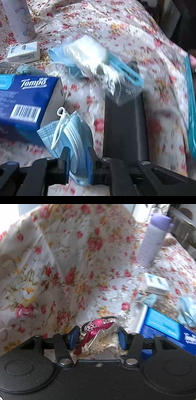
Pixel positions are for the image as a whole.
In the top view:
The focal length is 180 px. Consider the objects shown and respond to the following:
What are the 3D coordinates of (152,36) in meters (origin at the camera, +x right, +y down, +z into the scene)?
(0.142, -0.156, 0.415)

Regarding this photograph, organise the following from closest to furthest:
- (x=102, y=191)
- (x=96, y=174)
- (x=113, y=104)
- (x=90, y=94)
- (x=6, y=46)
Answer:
1. (x=96, y=174)
2. (x=102, y=191)
3. (x=113, y=104)
4. (x=90, y=94)
5. (x=6, y=46)

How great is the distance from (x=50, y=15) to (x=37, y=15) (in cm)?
5.5

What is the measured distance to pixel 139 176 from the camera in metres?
0.09

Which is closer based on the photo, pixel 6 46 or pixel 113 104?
pixel 113 104

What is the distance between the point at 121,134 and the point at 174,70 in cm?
24.5

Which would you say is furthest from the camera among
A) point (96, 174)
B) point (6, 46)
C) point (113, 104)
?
point (6, 46)

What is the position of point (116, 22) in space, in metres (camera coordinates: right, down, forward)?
(0.055, -0.210, 0.464)

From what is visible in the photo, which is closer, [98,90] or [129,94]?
[129,94]

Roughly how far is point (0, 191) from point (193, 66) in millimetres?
414

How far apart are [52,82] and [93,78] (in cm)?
5.6

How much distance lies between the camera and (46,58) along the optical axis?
37.3 centimetres

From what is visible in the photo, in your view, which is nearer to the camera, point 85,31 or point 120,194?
point 120,194

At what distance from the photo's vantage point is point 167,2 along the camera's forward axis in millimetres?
1018

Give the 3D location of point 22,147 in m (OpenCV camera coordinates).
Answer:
(-0.110, 0.072, 0.236)

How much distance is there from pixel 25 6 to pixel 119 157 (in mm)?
405

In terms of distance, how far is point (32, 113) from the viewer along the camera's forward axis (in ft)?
0.67

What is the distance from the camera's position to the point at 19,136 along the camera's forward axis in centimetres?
22.4

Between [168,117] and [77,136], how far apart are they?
0.632 feet

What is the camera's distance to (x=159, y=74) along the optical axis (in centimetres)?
34.6

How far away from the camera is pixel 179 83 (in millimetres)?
352

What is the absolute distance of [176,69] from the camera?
373 millimetres

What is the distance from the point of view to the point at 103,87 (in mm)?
227
